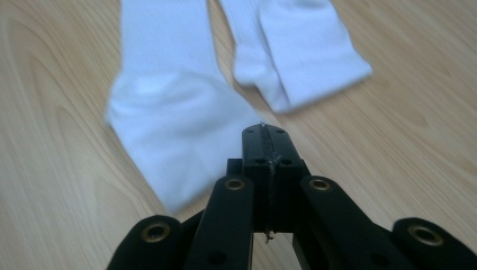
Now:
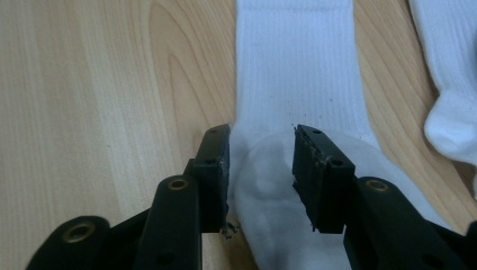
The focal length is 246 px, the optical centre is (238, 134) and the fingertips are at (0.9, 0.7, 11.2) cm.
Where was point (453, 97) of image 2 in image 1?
[247, 47]
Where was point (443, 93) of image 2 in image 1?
[240, 46]
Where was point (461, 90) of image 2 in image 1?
[251, 43]
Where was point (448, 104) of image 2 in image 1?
[243, 52]
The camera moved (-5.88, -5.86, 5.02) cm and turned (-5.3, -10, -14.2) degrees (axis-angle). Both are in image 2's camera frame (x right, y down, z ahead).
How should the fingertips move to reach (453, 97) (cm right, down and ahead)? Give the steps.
Same point in image 1: (247, 47)
Lens distortion: small
With the camera's turn undone = (247, 47) rotated by (5.3, 10, 14.2) degrees = (317, 28)
Shift in x = 317 - 453 = -136 px
Pixels from centre = 317 - 238 = 79 px
Depth = (focal length * move right - pixels from centre * move ahead) / shift = (246 * (-5.88) - 79 * 5.02) / (-136) = (-1446.48 - 396.58) / (-136) = -1843.06 / (-136) = 13.6 cm
Right of the camera ≈ 12.1 cm
Down from the camera ≈ -2.1 cm
Offset = (right, down, depth) - fingertips = (12.1, -2.1, 13.6) - (0.9, 0.7, 11.2) = (11.2, -2.8, 2.4) cm
Would the fingertips close on that exact spot? no
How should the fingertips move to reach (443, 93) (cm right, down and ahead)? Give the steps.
Same point in image 1: (240, 46)
Lens distortion: small
With the camera's turn undone = (240, 46) rotated by (5.3, 10, 14.2) degrees = (310, 26)
Shift in x = 310 - 443 = -133 px
Pixels from centre = 310 - 238 = 72 px
Depth = (focal length * move right - pixels from centre * move ahead) / shift = (246 * (-5.88) - 72 * 5.02) / (-133) = (-1446.48 - 361.44) / (-133) = -1807.92 / (-133) = 13.6 cm
Right of the camera ≈ 11.5 cm
Down from the camera ≈ -2.3 cm
Offset = (right, down, depth) - fingertips = (11.5, -2.3, 13.6) - (0.9, 0.7, 11.2) = (10.6, -3.0, 2.4) cm
Would the fingertips close on that exact spot? no
